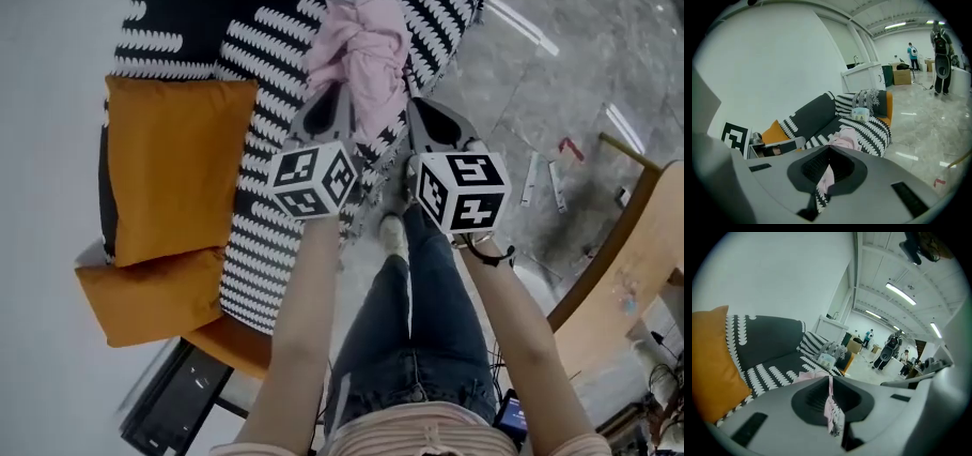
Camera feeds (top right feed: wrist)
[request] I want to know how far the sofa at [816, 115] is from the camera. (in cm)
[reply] 64.2 cm
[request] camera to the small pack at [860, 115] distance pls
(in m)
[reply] 0.448 m
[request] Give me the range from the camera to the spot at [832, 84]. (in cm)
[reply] 81.9 cm
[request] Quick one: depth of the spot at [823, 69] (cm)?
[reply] 71.4 cm
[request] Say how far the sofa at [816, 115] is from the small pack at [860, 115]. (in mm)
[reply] 399 mm
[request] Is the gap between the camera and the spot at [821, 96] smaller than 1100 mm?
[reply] yes
